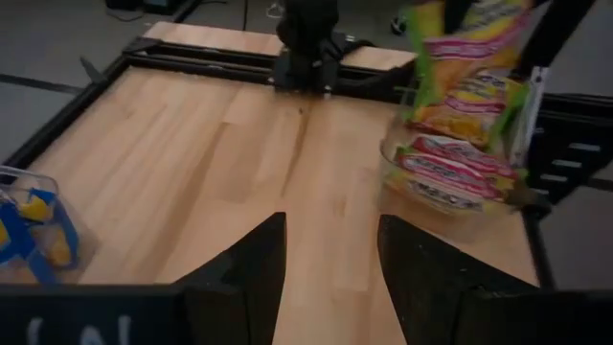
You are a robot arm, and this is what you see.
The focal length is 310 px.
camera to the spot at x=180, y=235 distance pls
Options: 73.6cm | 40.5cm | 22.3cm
40.5cm
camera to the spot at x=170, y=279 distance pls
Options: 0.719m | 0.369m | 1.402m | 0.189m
0.369m
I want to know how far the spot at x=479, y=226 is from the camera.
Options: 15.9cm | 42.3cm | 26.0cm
42.3cm
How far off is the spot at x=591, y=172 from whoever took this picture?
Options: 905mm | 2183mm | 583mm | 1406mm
583mm
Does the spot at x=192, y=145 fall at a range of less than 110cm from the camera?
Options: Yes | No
Yes
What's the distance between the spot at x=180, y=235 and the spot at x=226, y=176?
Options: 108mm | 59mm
108mm
